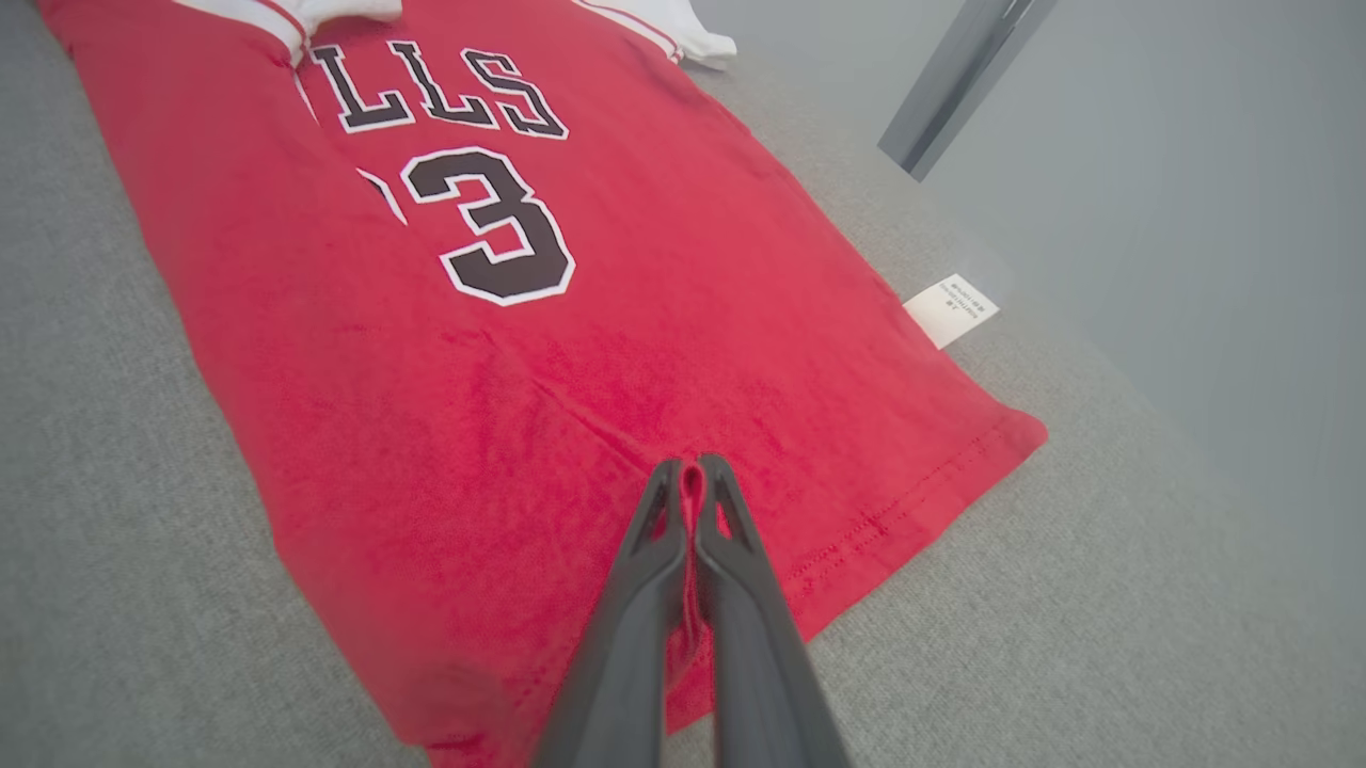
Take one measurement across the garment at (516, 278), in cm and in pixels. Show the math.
Physical size ~ 22.8 cm
Edge pixels: (222, 407), (779, 164)
Size in pixels = sqrt((779 - 222)**2 + (407 - 164)**2) = 608 px
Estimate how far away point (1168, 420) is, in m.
0.290
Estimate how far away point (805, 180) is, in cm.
26.7
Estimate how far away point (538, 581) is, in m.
0.129
